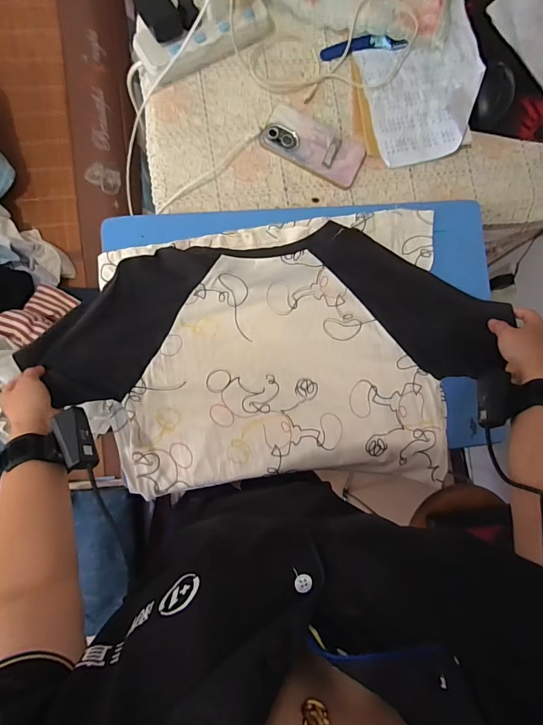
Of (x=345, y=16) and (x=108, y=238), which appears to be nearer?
(x=108, y=238)

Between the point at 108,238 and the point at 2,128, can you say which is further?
the point at 2,128

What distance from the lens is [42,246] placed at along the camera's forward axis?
33.54 inches

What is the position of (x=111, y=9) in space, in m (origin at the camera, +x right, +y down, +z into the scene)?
(-0.388, -0.852, 0.950)

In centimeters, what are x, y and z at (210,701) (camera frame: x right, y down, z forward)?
(-2.6, 14.4, 16.3)

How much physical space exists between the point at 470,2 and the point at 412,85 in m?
0.194

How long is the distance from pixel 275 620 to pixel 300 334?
16.78 inches

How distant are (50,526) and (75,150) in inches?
35.33

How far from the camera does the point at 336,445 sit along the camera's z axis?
0.580 meters

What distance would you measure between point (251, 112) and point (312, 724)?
2.396ft

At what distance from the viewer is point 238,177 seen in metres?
0.619

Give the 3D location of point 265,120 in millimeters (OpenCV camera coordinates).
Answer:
(-10, -389, 626)

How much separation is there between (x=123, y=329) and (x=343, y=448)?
0.364 metres

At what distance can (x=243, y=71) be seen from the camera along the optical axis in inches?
24.76

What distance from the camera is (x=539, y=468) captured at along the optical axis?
0.405m

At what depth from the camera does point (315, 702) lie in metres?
0.183

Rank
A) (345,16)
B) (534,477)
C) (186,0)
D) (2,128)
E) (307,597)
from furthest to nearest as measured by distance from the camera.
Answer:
(2,128) > (345,16) > (186,0) > (534,477) > (307,597)

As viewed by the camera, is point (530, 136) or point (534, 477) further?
point (530, 136)

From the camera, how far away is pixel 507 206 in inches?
26.74

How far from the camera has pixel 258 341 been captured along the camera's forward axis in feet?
1.888

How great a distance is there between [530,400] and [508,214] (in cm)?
41.0

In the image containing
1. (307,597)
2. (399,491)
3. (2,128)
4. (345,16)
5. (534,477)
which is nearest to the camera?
(307,597)

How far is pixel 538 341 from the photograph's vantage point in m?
0.492
